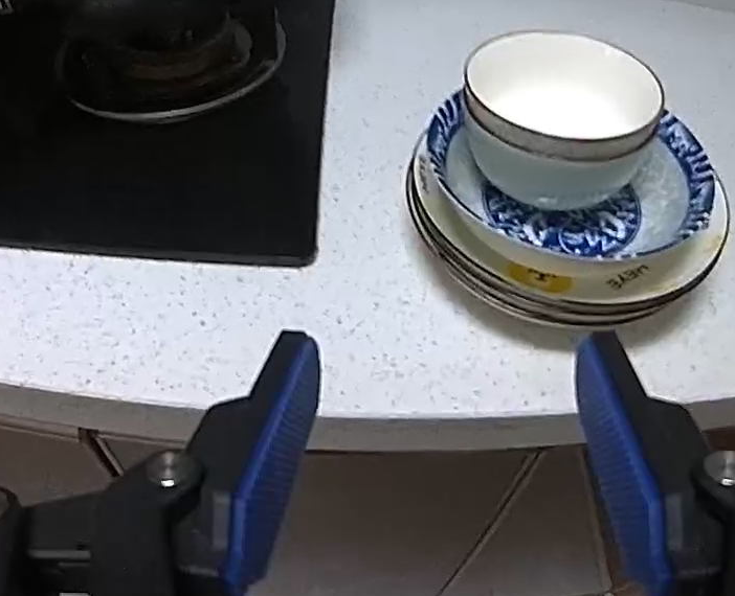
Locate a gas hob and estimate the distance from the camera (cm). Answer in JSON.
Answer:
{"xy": [20, 142], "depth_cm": 42.6}

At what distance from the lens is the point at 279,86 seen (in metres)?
0.491

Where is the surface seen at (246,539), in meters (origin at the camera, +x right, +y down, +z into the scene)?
(-0.016, 0.031, 0.078)

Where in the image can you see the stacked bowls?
(564, 127)

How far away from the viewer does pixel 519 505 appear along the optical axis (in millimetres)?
497

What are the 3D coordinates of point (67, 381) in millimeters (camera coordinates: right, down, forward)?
(-163, 51, 323)

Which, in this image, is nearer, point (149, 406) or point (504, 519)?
point (149, 406)

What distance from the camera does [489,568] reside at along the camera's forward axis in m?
0.691

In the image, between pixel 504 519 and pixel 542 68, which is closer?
pixel 542 68

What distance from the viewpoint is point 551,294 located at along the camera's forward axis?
313 mm

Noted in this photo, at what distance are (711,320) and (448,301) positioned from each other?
175 millimetres

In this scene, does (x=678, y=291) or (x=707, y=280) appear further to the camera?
(x=707, y=280)

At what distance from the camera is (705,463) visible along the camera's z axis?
0.250 feet

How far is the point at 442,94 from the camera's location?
508mm

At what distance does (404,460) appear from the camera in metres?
0.396

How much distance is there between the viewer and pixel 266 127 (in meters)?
0.456

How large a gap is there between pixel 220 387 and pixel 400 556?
37.8 centimetres

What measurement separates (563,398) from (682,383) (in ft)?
0.253

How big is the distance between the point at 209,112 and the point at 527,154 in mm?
258
